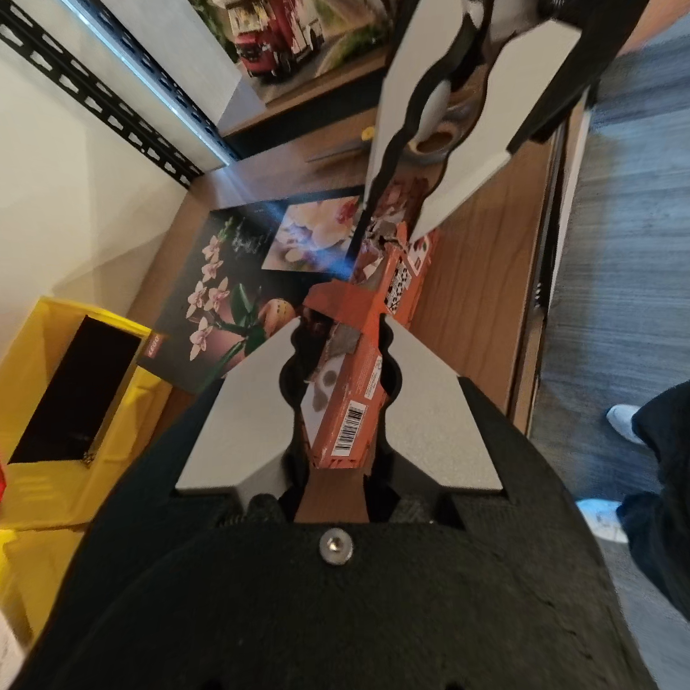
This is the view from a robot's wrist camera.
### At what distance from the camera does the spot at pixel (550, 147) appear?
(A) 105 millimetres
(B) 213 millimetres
B

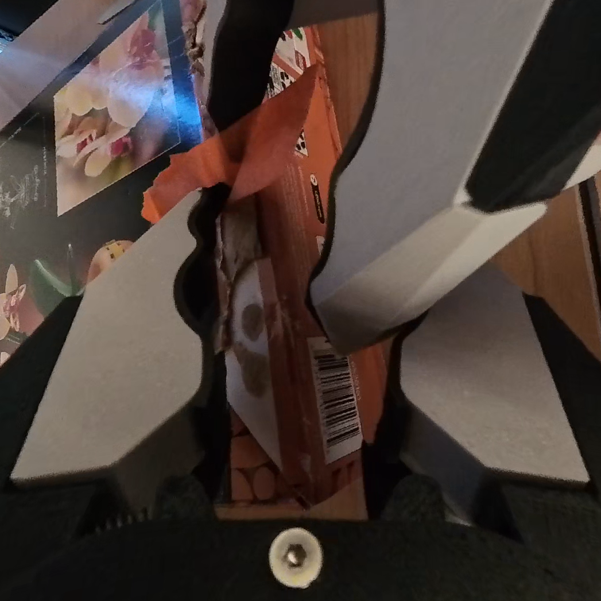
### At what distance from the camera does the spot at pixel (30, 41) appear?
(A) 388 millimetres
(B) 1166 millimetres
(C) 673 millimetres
A

